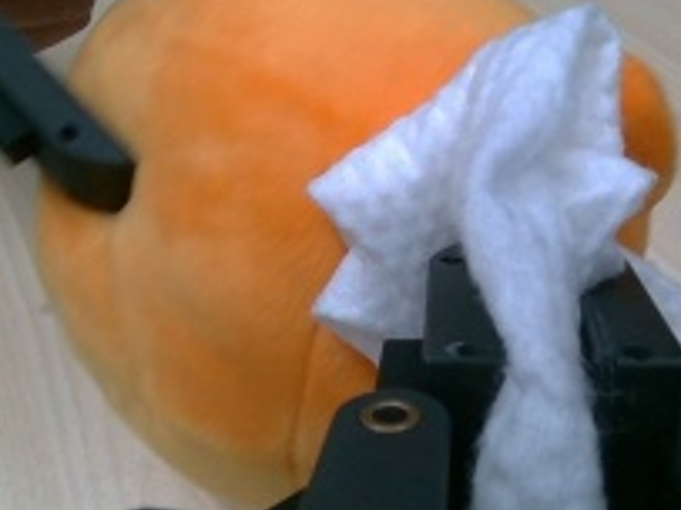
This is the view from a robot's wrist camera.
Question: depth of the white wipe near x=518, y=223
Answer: 3.3 in

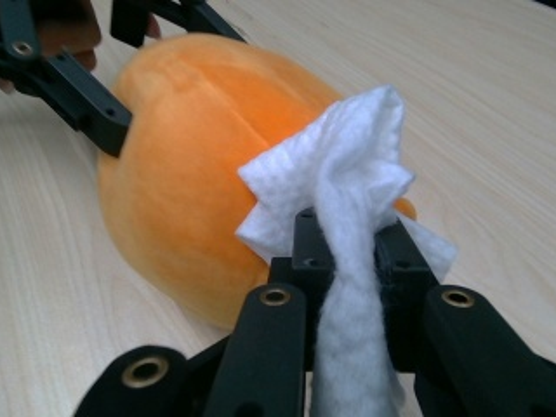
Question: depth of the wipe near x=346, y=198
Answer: 3.4 in

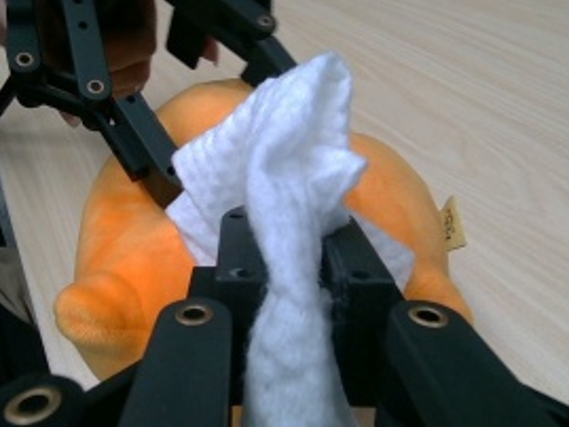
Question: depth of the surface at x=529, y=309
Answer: 7.8 in

